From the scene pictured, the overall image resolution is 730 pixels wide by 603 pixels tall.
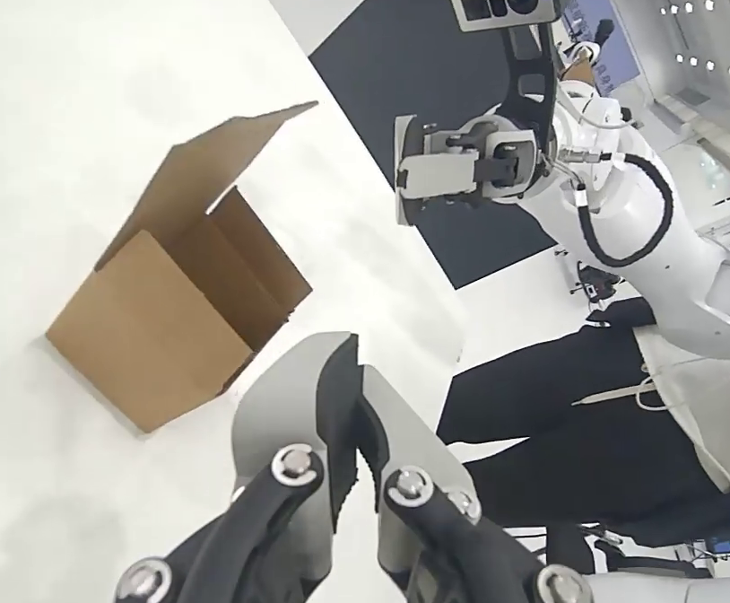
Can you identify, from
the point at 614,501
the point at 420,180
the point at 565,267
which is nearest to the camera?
the point at 420,180

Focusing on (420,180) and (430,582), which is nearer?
(430,582)

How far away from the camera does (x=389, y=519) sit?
79 millimetres

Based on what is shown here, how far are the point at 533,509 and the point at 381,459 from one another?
86.0 cm

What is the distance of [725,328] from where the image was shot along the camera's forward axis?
45.1 centimetres

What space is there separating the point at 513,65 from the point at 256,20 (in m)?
0.363

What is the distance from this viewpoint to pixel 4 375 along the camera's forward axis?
0.206 meters

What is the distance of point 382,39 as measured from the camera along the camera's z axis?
42.83 inches

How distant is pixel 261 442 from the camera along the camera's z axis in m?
0.094

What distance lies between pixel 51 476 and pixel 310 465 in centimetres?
19.8

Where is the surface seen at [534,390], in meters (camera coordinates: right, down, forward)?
(0.330, 0.172, 0.824)

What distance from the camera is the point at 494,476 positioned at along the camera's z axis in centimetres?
84.8

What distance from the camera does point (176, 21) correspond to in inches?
17.14

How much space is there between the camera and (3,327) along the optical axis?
216 millimetres

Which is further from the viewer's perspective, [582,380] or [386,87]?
[386,87]

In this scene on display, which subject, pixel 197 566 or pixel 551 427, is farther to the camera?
pixel 551 427

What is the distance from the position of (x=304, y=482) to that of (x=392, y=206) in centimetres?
58.7

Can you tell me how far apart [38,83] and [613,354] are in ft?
2.680

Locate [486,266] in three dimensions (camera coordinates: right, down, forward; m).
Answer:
(0.348, -0.096, 1.266)

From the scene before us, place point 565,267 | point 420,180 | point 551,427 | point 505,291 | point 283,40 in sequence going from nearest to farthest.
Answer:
point 420,180 → point 283,40 → point 551,427 → point 505,291 → point 565,267

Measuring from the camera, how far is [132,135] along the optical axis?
0.339 metres

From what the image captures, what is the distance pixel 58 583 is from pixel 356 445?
19.2 cm

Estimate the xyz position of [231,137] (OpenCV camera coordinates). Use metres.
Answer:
(-0.052, -0.064, 0.177)
